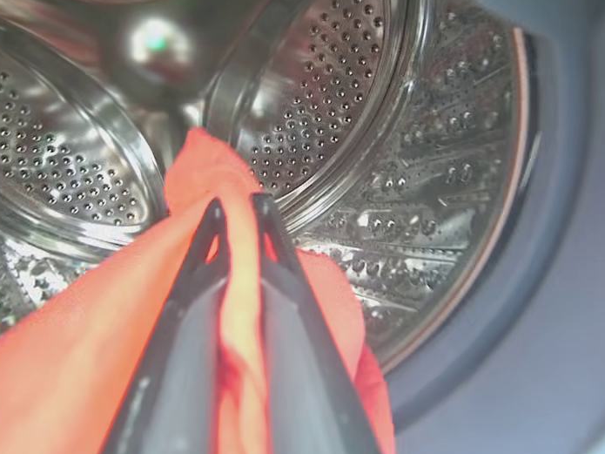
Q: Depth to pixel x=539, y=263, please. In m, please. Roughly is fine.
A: 0.18 m, roughly.
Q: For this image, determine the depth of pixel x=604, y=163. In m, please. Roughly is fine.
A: 0.14 m.
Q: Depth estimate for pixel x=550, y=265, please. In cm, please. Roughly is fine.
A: It's roughly 18 cm from the lens.
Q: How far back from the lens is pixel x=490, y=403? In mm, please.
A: Looks like 199 mm.
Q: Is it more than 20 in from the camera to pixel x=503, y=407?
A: no
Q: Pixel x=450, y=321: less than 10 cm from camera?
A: no
